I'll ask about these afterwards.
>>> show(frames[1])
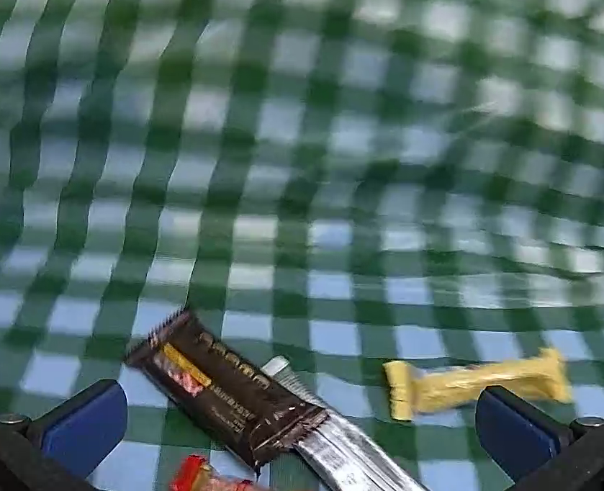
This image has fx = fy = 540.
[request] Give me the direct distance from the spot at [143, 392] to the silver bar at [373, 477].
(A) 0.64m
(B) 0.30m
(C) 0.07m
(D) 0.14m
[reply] D
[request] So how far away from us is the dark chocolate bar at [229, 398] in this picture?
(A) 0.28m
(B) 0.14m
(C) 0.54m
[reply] A
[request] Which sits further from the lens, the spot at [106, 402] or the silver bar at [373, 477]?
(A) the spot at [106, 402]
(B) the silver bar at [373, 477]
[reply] B
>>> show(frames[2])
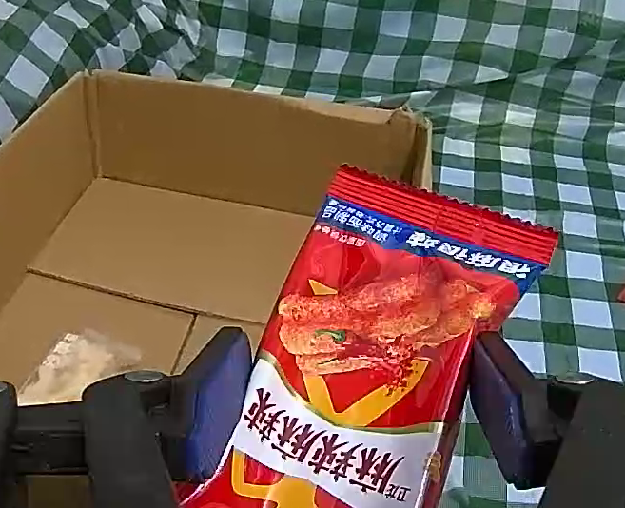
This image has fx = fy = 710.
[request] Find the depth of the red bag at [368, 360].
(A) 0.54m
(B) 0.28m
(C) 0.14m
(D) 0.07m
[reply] C
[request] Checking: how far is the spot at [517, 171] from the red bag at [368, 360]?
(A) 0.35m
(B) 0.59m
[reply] B
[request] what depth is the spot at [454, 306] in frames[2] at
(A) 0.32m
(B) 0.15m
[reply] B
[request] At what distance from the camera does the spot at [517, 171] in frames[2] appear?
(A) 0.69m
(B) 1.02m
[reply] A
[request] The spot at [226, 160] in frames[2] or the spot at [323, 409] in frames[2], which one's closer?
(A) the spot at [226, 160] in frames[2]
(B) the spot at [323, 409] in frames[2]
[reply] B
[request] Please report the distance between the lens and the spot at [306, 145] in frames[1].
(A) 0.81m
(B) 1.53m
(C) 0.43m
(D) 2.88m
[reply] C
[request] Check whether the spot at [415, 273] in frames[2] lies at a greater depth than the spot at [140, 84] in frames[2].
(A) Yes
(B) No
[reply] B
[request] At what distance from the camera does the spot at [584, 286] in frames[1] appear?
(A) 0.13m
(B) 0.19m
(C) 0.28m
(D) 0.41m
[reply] D
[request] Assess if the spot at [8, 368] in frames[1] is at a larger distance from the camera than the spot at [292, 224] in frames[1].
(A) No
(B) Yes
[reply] A
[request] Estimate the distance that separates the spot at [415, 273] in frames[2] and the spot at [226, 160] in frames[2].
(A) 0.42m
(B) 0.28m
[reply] A
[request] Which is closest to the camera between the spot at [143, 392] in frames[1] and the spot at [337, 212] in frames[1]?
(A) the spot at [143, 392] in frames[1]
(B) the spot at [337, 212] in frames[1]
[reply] A
